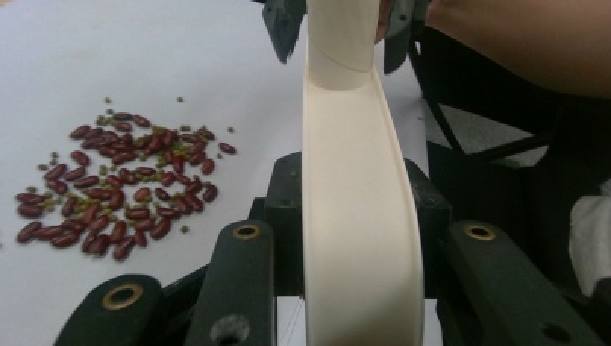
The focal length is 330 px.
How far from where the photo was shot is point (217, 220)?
0.228 m

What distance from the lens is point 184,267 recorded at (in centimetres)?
20.1

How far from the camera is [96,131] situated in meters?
0.263

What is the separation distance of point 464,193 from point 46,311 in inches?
12.12

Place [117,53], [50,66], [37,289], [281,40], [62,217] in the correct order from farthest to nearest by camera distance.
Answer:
[117,53]
[50,66]
[62,217]
[37,289]
[281,40]

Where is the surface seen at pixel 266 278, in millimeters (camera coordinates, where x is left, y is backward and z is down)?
(7, -62, 20)

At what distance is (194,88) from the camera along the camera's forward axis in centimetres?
32.8

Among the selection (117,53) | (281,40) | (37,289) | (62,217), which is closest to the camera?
(281,40)

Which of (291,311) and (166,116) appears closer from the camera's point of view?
(291,311)

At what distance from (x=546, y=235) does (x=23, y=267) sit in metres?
0.365

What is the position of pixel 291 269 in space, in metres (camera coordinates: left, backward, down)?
(0.003, -0.080, 0.024)

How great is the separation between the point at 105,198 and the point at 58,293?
2.61 inches

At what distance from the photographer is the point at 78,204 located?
8.56 inches

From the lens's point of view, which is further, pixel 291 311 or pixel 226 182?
pixel 226 182

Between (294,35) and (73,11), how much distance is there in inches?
15.10

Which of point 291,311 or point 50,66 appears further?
point 50,66

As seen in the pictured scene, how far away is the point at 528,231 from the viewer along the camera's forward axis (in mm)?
272

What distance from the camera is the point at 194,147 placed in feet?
0.881

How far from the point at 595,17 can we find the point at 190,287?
1.127 feet

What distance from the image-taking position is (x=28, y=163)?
236mm

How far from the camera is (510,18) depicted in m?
0.271

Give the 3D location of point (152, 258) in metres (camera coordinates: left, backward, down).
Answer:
(0.094, -0.202, 0.053)

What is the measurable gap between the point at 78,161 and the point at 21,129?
6.1cm
